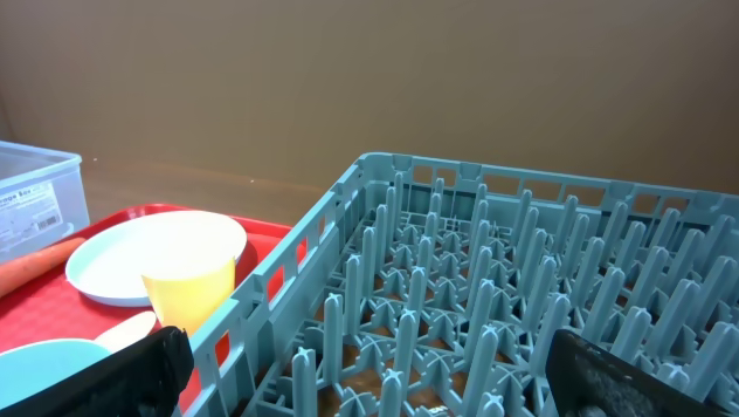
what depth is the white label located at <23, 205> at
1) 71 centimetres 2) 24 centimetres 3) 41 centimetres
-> 3
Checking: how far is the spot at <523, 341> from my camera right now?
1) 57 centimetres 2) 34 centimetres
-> 2
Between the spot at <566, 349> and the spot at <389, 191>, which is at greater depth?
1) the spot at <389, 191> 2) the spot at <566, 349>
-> 1
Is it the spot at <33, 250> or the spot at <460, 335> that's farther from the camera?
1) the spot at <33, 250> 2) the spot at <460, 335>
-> 1
